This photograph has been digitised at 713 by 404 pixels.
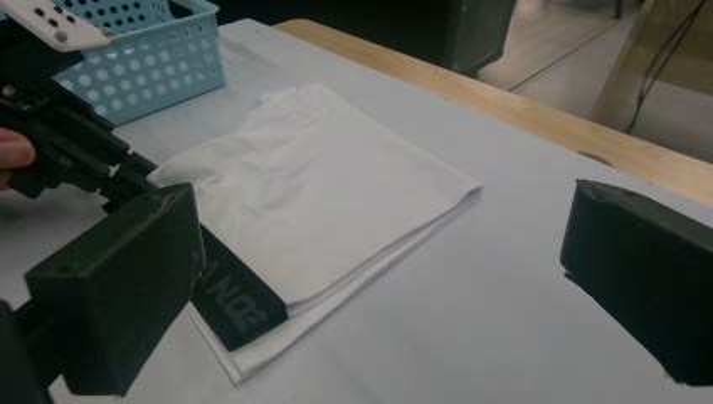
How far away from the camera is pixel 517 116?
1.363 feet

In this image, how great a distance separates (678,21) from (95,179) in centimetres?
148.7

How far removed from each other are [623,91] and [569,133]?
48.86 inches

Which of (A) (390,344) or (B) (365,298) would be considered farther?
(B) (365,298)

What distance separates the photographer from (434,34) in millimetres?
1520

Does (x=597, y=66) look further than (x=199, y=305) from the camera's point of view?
Yes

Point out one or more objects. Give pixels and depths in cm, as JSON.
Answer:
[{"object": "basket", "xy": [143, 58], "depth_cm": 35.4}, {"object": "garment", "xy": [320, 184], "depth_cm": 29.4}]

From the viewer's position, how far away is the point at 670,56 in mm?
1118

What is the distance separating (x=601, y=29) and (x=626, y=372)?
119.92 inches

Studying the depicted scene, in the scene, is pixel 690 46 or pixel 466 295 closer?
pixel 466 295

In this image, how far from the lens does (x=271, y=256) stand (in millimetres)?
244

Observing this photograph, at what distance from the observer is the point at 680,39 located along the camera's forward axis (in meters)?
1.084

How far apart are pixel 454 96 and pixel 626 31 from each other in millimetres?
2831

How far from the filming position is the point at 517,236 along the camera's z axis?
26.0cm

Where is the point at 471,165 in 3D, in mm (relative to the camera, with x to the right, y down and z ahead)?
(101, -31, 320)

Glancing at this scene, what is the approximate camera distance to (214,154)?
316 millimetres

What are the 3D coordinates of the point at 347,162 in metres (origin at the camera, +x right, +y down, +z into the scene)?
(-0.007, -0.034, 0.313)

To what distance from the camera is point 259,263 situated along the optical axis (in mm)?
240
